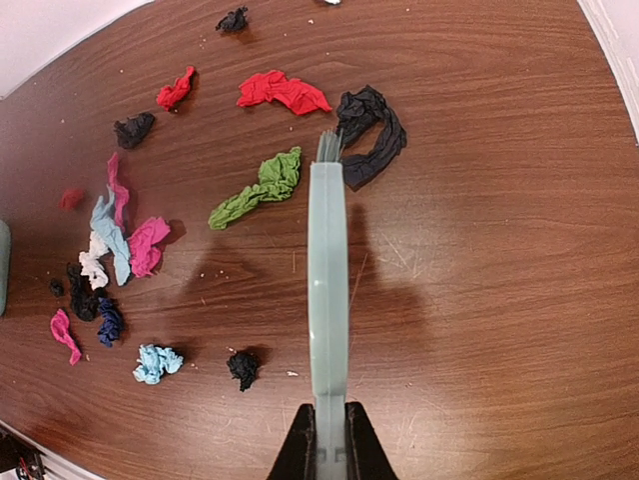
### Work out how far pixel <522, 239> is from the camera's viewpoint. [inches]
9.9

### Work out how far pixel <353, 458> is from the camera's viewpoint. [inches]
2.6

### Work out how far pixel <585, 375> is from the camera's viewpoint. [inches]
8.7

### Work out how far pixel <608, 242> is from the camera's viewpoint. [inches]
9.1

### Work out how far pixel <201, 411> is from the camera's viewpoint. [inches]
11.5

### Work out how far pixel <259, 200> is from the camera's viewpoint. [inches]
11.6

